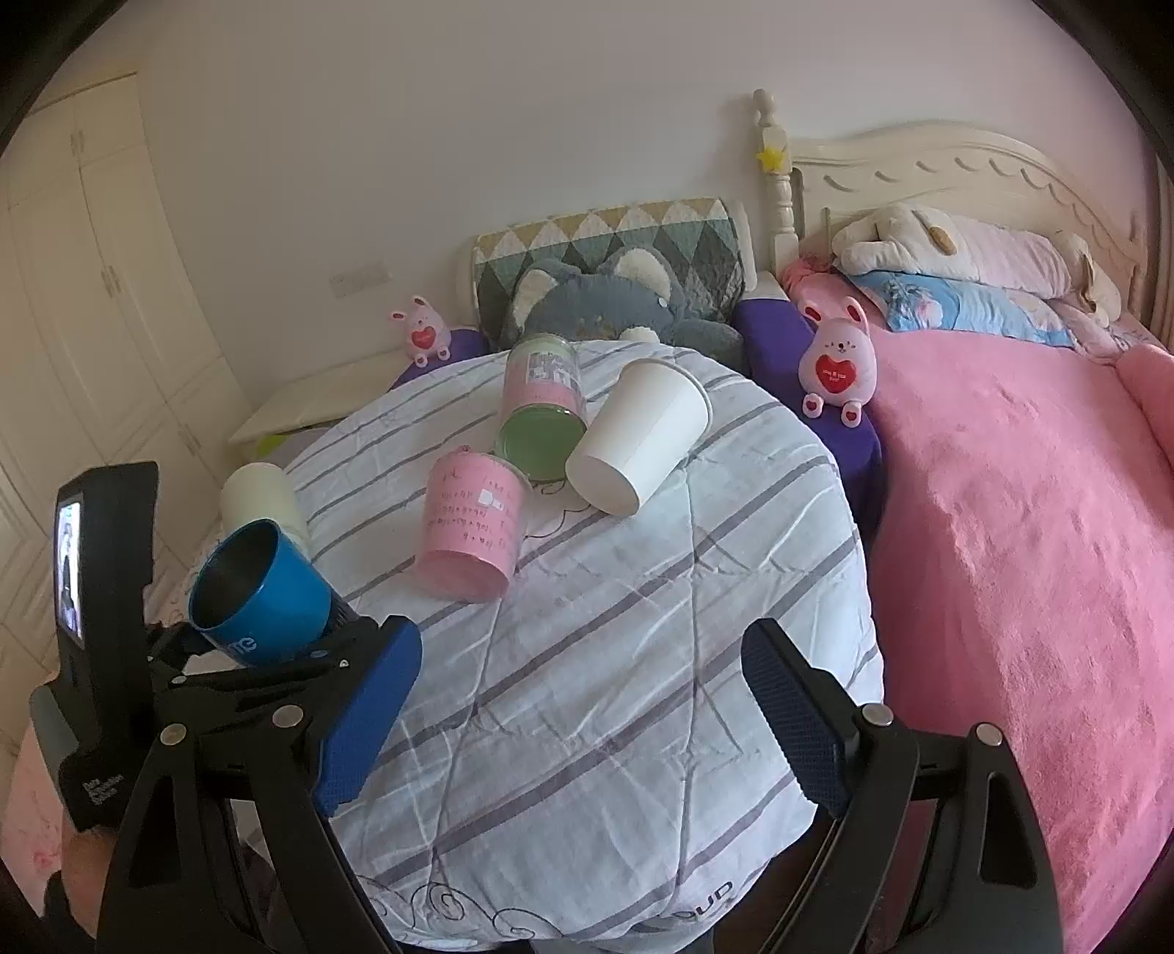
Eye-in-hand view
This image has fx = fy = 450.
- Suppose someone stood far beyond both objects, looking straight back toward the camera. Which would be nearer to them, the blue metal cup located at 258,597 or the white paper cup located at 658,412?
- The white paper cup
- If I stand where the camera is, which way do I move my hand to go from the blue metal cup located at 258,597 to the white paper cup located at 658,412, right or left?
- Right
- If the wrist rolled 180 degrees so the camera is upside down, would the white paper cup located at 658,412 show up to the right or left of the blue metal cup located at 258,597?
- Left
- If this photo were converted to a disparity image with closer points shown lighter, which would be lighter, the white paper cup located at 658,412 or the blue metal cup located at 258,597?
- The blue metal cup
